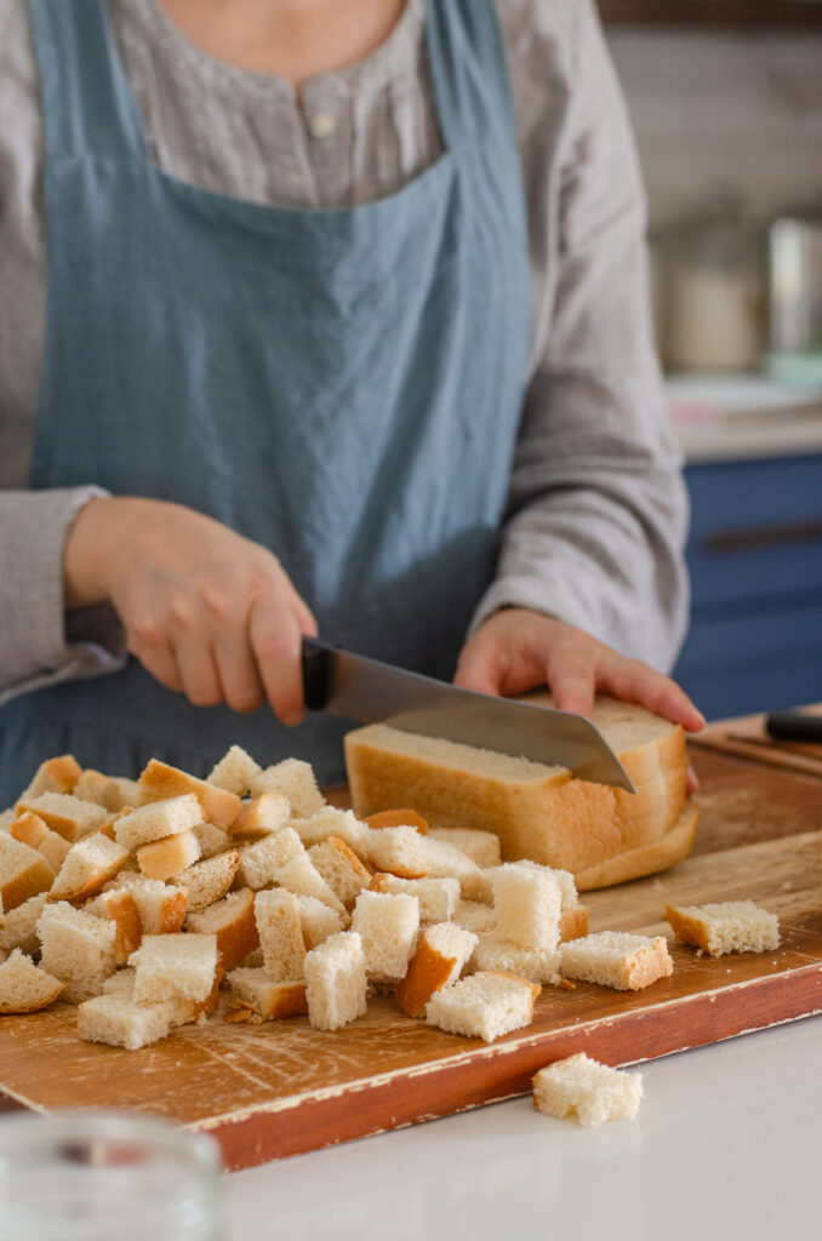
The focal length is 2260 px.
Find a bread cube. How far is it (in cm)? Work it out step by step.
Position in the image: (725, 927)
Endpoints: (668, 921), (778, 932)
Size in pixels = √((778 - 668)² + (932 - 921)²) = 111 px
Real size ≈ 4.4 cm
Depth = focal length × real size / size in pixels = 2260 × 4.4 / 111 = 89.6 cm
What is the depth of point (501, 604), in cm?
115.0
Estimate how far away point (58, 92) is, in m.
1.134
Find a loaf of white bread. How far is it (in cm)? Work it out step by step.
Position in the image: (542, 795)
Endpoints: (348, 771), (696, 813)
Size in pixels = √((696 - 348)² + (813 - 771)²) = 351 px
Real size ≈ 15.6 cm
Depth = focal length × real size / size in pixels = 2260 × 15.6 / 351 = 100.4 cm
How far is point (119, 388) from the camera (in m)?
1.164
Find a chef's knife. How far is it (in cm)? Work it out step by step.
Position in the image: (455, 713)
Endpoints: (303, 668), (623, 767)
Size in pixels = √((623 - 303)² + (767 - 668)²) = 335 px
Real size ≈ 15.4 cm
Depth = focal length × real size / size in pixels = 2260 × 15.4 / 335 = 103.9 cm
